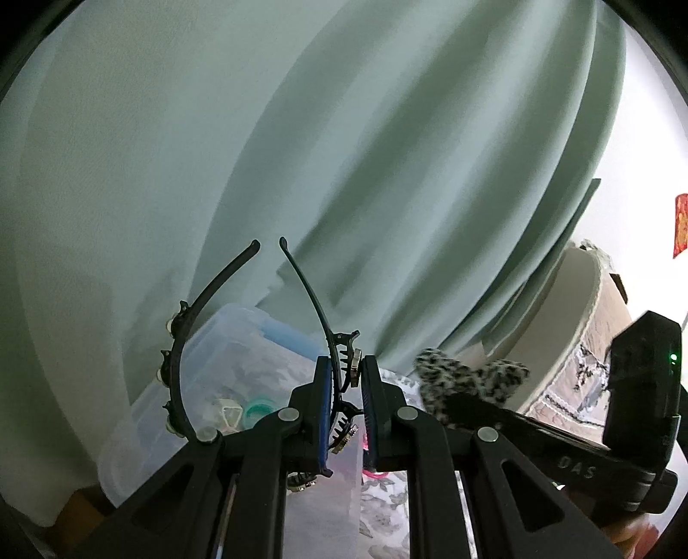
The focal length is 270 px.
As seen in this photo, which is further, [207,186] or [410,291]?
[410,291]

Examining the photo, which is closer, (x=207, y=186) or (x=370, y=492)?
(x=207, y=186)

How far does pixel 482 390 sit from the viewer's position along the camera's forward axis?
0.477 ft

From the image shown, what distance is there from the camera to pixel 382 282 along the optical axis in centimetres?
51.7

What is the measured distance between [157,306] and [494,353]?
0.732 meters

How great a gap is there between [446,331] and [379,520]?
42.1 centimetres

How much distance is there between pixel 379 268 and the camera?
0.495 metres

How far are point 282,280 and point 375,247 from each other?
0.724 ft

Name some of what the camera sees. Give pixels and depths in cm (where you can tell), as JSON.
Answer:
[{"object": "clear plastic container", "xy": [224, 344]}, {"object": "thin black headband", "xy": [335, 362], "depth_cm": 11.9}, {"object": "scrunchie", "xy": [469, 374], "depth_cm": 15.7}]

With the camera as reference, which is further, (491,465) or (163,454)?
(163,454)

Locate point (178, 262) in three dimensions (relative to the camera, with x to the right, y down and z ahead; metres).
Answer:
(-0.189, -0.038, 0.260)

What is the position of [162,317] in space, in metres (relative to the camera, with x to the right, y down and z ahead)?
(-0.235, 0.029, 0.286)

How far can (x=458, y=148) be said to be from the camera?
375 mm

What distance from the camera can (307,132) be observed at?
33.1 cm

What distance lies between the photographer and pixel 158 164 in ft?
0.517

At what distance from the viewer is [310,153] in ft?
1.162

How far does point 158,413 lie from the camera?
18.4 centimetres

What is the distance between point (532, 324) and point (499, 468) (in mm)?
671
